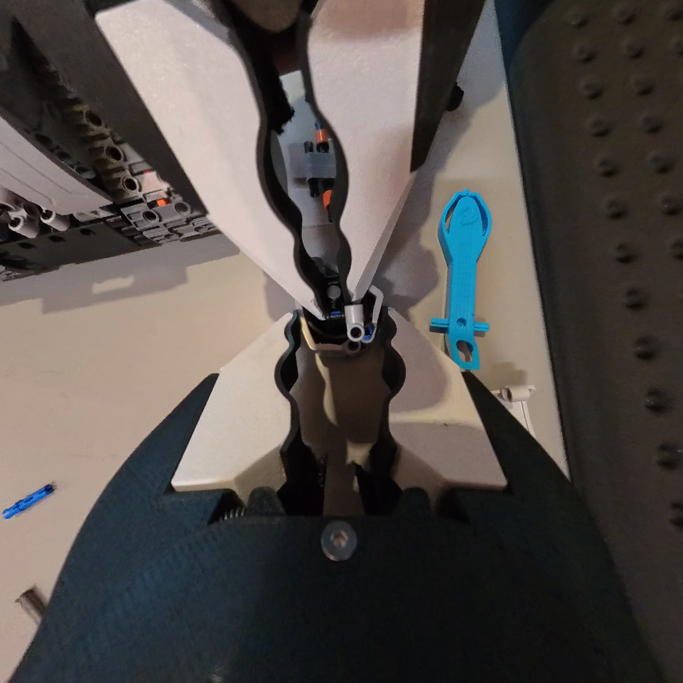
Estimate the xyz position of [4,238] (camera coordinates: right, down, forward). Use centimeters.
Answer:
(-16.1, -4.9, 13.7)

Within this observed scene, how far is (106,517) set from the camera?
0.183 ft

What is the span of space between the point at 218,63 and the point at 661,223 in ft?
0.60

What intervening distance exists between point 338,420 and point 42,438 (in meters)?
0.16

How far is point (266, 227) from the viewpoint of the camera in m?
0.09

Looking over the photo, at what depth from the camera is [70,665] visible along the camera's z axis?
1.47 inches

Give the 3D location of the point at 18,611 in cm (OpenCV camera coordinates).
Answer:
(-16.1, 13.5, 14.3)

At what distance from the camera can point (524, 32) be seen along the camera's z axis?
0.522ft

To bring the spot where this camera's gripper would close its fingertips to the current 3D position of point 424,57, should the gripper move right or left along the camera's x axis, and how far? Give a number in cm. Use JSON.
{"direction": "right", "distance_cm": 1.8}

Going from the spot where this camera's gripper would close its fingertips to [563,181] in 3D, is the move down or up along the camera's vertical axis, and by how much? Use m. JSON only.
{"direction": "up", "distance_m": 0.063}

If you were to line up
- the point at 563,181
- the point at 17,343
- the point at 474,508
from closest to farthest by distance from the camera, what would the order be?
1. the point at 474,508
2. the point at 563,181
3. the point at 17,343

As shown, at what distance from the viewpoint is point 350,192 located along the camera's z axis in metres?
0.08

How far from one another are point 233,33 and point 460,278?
0.12 m

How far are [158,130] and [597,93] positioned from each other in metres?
0.20

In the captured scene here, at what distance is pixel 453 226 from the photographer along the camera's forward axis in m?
0.15

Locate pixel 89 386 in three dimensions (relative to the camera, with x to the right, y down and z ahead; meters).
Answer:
(-0.142, 0.025, 0.161)

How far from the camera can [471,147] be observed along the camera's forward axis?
0.546 feet

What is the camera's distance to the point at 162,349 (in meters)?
0.16

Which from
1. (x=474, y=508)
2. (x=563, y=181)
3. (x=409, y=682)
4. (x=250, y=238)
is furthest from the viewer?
(x=563, y=181)

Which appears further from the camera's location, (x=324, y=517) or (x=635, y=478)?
(x=635, y=478)

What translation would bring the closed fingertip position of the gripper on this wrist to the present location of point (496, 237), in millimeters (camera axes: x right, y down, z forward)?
(84, -41, 4)

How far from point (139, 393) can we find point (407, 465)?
0.16 meters

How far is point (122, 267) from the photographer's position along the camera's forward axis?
172 mm

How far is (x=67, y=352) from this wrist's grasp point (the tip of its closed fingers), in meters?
0.16

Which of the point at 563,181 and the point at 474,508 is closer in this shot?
the point at 474,508

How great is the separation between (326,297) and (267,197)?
50 millimetres

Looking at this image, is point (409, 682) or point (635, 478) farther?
point (635, 478)
